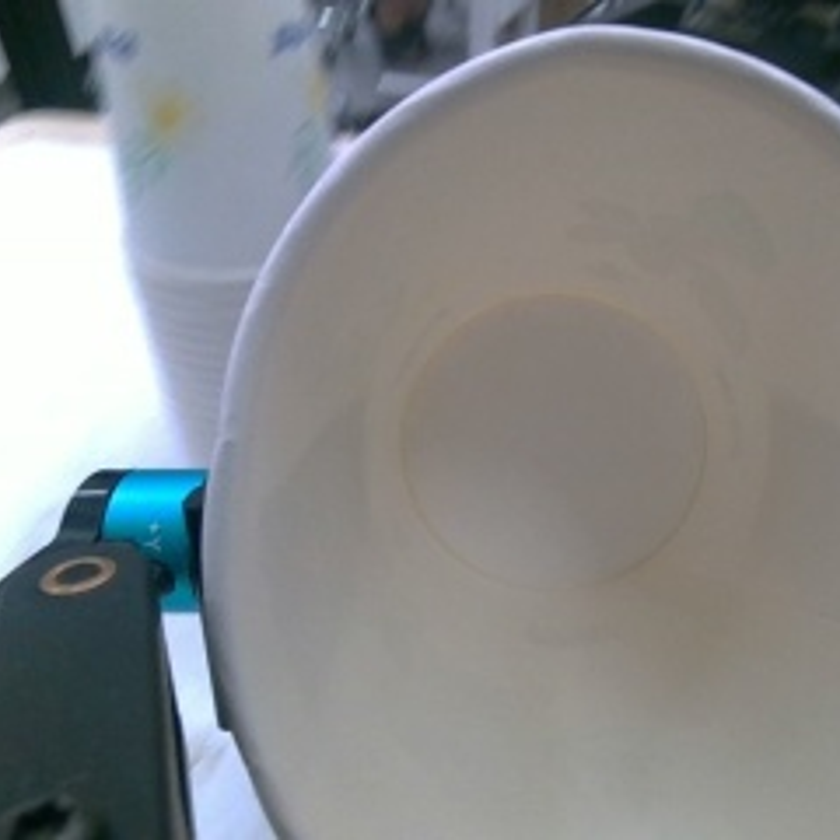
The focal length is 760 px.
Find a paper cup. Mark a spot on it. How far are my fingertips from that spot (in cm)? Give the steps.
Where the fingertips would meet: pixel (562, 470), depth: about 11.4 cm
Paper cup: pixel (211, 71), depth: about 19.0 cm
Forward = object depth - fingertip depth = 19.0 - 11.4 = 7.6 cm
Right of the fingertips: about -8.1 cm
Down from the fingertips: about -9.5 cm
Distance = sqrt(forward^2 + right^2 + down^2) = sqrt(7.6^2 + (-8.1)^2 + (-9.5)^2) = 14.6 cm
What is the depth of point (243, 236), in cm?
21.0
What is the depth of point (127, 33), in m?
0.18
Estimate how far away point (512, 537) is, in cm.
10.4
